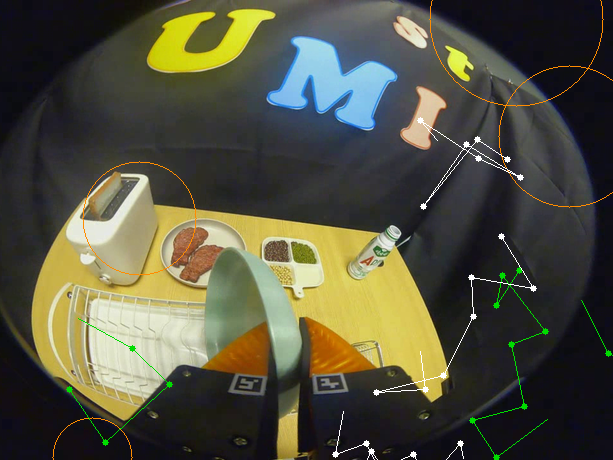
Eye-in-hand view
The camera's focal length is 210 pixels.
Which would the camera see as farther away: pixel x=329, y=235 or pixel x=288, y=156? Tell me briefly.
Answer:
Pixel x=329, y=235 is the farther one.
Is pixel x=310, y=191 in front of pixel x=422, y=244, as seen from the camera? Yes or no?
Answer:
Yes
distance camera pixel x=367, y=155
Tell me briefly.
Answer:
That's 646 millimetres.
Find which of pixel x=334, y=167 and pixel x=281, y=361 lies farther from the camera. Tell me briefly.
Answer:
Probably pixel x=334, y=167.
